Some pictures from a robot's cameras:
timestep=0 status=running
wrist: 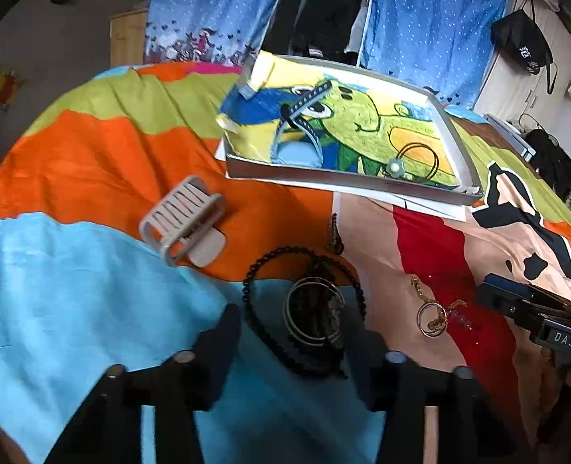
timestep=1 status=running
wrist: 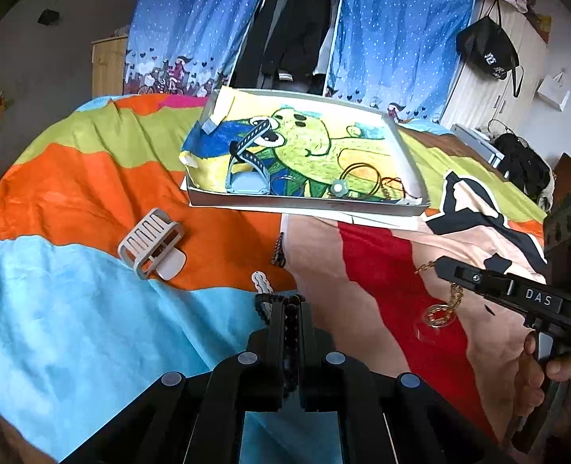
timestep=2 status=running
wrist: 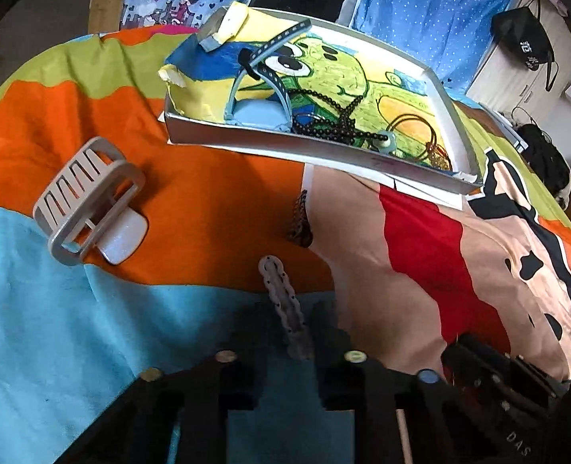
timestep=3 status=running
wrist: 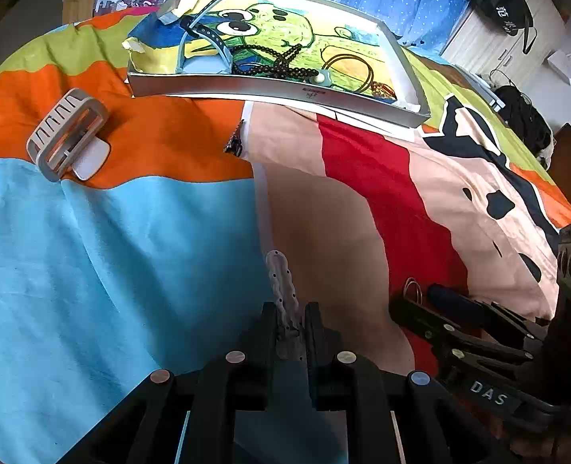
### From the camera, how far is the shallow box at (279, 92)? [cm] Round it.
22cm

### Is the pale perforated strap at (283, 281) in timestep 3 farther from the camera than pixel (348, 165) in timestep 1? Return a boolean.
false

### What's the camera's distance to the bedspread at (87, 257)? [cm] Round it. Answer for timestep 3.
10cm

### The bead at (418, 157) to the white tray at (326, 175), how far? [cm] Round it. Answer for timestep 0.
17cm

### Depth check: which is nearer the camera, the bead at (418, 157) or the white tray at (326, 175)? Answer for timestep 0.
the white tray

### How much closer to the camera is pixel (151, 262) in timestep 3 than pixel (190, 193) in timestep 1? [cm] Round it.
16cm

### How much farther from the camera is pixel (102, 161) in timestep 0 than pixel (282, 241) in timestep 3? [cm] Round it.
6cm

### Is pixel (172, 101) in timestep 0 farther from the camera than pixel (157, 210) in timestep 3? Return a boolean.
true

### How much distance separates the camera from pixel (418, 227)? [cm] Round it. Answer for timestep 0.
28cm

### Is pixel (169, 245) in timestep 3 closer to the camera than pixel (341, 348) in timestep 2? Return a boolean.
false

